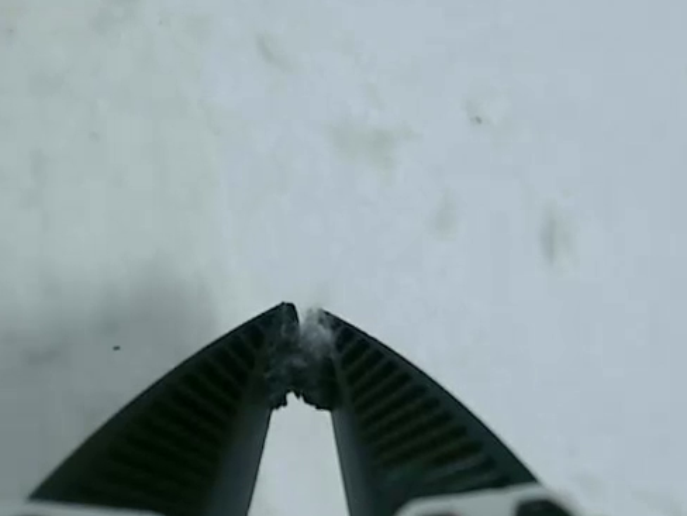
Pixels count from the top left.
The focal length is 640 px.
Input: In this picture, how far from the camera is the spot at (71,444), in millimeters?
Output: 121
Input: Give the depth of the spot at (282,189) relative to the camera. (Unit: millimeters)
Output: 142
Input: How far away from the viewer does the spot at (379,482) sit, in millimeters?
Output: 90
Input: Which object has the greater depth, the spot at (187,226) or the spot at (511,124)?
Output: spot at (511,124)
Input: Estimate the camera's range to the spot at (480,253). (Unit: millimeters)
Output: 158
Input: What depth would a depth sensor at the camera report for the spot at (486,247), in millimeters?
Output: 158
